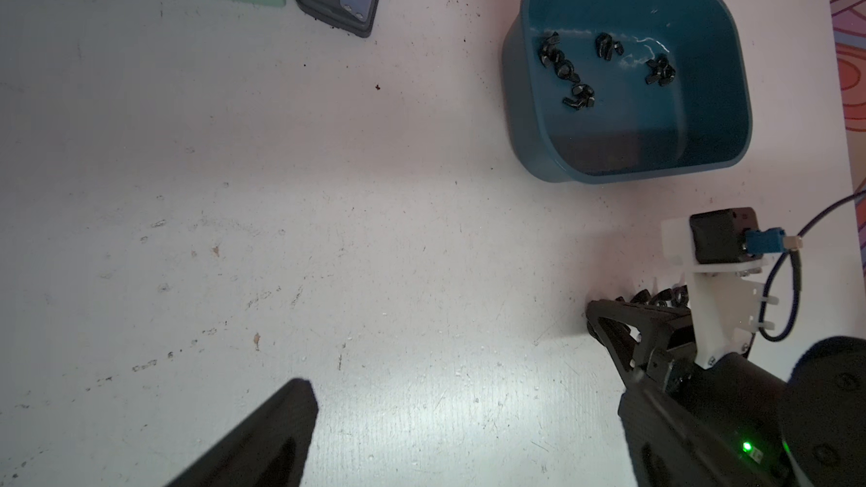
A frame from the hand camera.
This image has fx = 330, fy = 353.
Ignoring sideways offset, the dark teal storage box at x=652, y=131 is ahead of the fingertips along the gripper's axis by 11.6 inches.
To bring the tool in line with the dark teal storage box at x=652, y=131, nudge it right.
